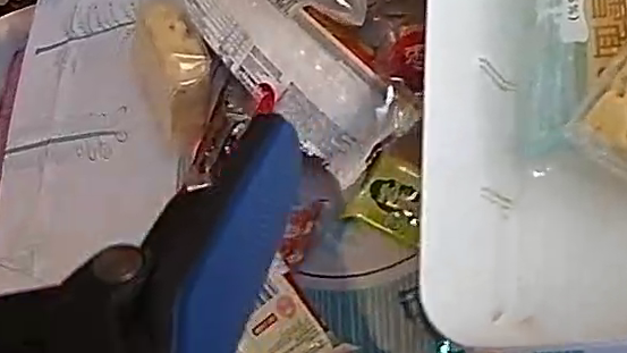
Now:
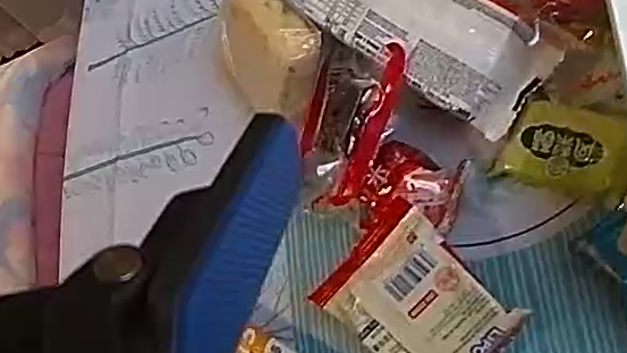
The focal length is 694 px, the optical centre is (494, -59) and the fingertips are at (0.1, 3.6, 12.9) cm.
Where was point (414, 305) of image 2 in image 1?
[258, 324]
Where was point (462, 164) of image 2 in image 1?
[320, 202]
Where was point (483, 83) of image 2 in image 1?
[337, 134]
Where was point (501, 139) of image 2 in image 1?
[352, 186]
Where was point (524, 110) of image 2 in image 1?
[374, 163]
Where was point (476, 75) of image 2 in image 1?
[332, 125]
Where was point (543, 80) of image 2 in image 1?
[395, 138]
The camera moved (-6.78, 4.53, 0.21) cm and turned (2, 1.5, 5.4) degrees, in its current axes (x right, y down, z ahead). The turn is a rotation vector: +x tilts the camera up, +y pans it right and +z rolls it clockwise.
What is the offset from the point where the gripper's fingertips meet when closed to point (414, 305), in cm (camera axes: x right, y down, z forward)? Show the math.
Match in image 1: (258, 324)
Lens distortion: too large to triangulate
Depth ≈ 27.1 cm
Right of the camera ≈ -3.5 cm
Down from the camera ≈ 15.8 cm
From the fingertips = (right, down, depth) - fingertips = (-3.5, 15.8, 27.1) - (0.1, 3.6, 12.9) = (-3.6, 12.2, 14.2) cm
Between the fingers? no
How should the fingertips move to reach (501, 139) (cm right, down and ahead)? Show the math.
Match in image 1: (352, 186)
Lens distortion: noticeable, but triangulation still works here
Corrected for the turn = (352, 186) rotated by (-2, -1.5, -5.4) degrees = (356, 228)
Parallax in x = 356 - 501 = -145 px
Pixels from centre = 356 - 494 = -138 px
Depth = (focal length · move right - pixels from centre · move ahead) / parallax = (694 · (-6.78) - (-138) · 0.21) / (-145) = (-4705.32 - (-28.98)) / (-145) = -4676.34 / (-145) = 32.3 cm
Right of the camera ≈ 0.3 cm
Down from the camera ≈ 9.5 cm
From the fingertips = (right, down, depth) - fingertips = (0.3, 9.5, 32.3) - (0.1, 3.6, 12.9) = (0.2, 5.9, 19.4) cm
Between the fingers? no
